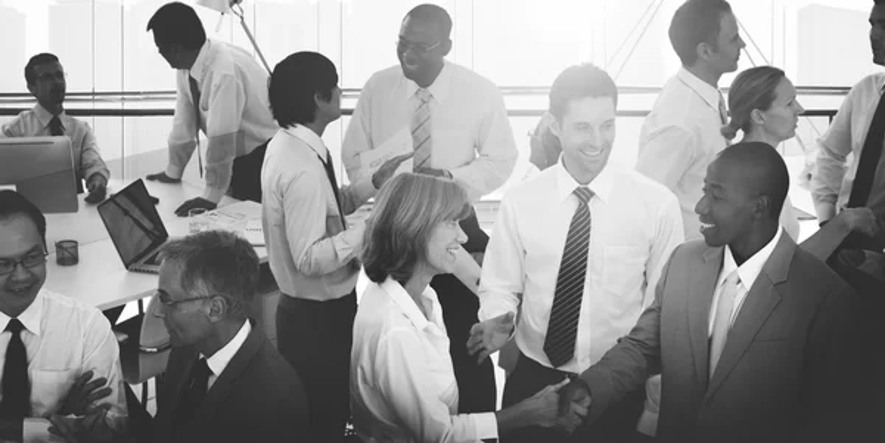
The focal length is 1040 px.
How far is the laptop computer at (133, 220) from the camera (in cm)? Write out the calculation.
Opposite edges: (116, 192), (156, 273)
Physical size ≈ 35.5 cm
Size in pixels = sqrt((156 - 116)^2 + (273 - 192)^2) = 90 px
Depth = focal length * physical size / size in pixels = 1040 * 35.5 / 90 = 410.2 cm
